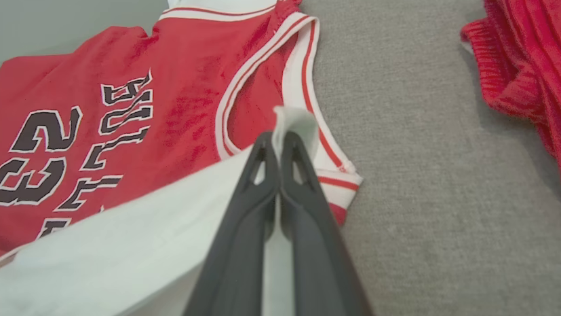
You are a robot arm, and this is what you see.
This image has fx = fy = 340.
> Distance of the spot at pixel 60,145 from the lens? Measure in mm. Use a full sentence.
Measured from the camera, the spot at pixel 60,145 is 271mm away.
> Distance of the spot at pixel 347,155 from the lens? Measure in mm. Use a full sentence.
Measured from the camera, the spot at pixel 347,155 is 187mm away.
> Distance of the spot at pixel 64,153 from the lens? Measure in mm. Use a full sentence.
Measured from the camera, the spot at pixel 64,153 is 262mm away.
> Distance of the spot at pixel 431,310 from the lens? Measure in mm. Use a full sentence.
Measured from the camera, the spot at pixel 431,310 is 142mm away.
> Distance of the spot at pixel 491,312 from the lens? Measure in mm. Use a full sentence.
Measured from the camera, the spot at pixel 491,312 is 135mm away.
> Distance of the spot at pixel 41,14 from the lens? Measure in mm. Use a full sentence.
Measured from the camera, the spot at pixel 41,14 is 762mm away.
